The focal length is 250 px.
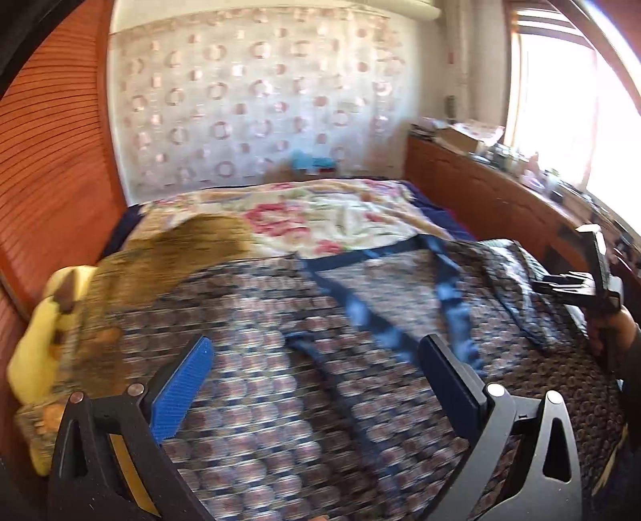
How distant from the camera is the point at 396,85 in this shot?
1.490m

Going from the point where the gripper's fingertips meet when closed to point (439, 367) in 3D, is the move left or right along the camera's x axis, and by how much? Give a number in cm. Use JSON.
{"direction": "right", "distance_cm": 5.1}

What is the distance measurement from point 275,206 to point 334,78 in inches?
48.25

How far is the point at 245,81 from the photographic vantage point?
128.1 cm

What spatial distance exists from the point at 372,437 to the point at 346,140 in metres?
1.950

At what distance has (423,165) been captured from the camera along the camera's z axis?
1725 mm

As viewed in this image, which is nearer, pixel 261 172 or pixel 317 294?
pixel 317 294

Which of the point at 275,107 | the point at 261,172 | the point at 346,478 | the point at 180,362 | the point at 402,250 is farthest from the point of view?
the point at 261,172

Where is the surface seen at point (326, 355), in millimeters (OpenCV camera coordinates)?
(10, 72, 200)

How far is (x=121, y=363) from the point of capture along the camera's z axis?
0.138 metres

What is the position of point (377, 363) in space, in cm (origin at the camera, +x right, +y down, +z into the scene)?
(5.6, 8.2, 20.2)

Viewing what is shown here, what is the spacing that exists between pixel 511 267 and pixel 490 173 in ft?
4.095

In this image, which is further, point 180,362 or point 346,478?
point 346,478

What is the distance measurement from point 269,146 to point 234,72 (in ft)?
2.125

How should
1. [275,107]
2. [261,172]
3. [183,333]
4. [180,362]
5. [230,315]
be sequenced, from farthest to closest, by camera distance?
[261,172] > [275,107] > [230,315] > [183,333] > [180,362]

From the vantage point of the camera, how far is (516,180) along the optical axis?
1.034 meters

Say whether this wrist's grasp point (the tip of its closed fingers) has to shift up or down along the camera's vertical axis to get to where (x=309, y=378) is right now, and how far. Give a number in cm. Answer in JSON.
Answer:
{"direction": "down", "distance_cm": 4.9}

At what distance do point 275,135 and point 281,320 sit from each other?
68.73 inches

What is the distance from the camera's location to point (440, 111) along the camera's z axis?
1689 millimetres

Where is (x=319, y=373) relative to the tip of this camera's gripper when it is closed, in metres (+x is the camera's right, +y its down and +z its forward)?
(0.004, 0.048, 0.056)

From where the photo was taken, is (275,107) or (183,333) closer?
(183,333)

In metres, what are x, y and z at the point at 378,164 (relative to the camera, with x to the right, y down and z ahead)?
(0.539, -0.889, 1.893)

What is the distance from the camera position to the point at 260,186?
1.167 meters

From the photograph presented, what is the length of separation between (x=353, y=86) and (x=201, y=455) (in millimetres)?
2032

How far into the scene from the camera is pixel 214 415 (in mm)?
126

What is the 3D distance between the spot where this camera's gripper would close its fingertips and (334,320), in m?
0.104

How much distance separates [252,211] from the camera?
3.191 ft
